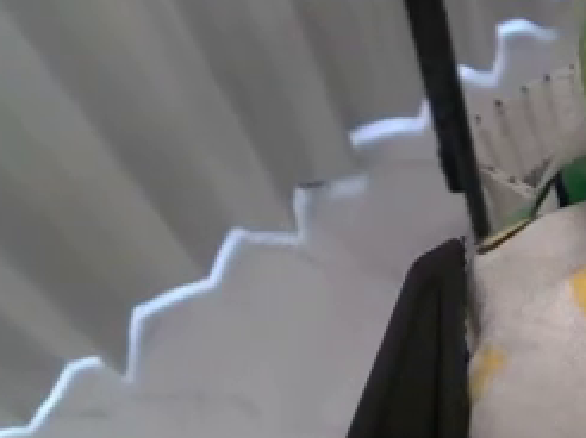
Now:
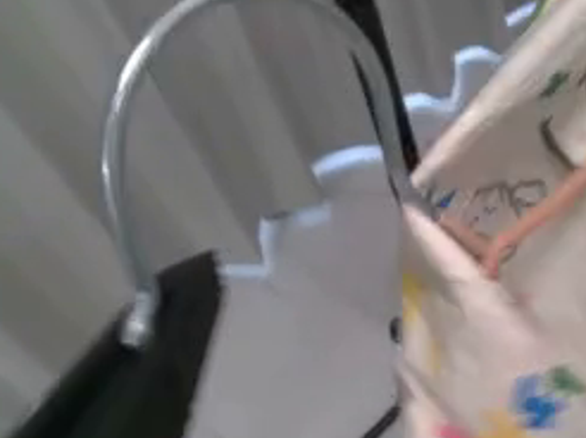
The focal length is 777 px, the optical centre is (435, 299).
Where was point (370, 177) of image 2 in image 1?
[408, 149]
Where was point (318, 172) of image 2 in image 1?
[355, 142]
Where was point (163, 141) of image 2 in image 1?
[203, 104]
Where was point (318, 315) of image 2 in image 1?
[350, 286]
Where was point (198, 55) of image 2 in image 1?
[242, 18]
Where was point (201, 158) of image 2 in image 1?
[240, 122]
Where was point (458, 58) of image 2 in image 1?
[501, 30]
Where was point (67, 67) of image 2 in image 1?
[111, 25]
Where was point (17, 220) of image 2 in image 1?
[56, 178]
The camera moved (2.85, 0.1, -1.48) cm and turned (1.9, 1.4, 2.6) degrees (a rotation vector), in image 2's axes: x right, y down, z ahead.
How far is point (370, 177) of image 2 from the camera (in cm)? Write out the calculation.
In image 1: (408, 149)
Lens distortion: small
With the camera's turn undone = (408, 149) rotated by (-1.9, -1.4, -2.6) degrees = (383, 177)
Disparity in x = 383 − 370 = 13 px
Pixels from centre = 383 − 435 = -52 px
Depth = (focal length × move right − pixels from centre × move ahead) / disparity = (777 × 2.85 − (-52) × (-1.48)) / 13 = (2214.45 − 76.96) / 13 = 2137.49 / 13 = 164.4 cm
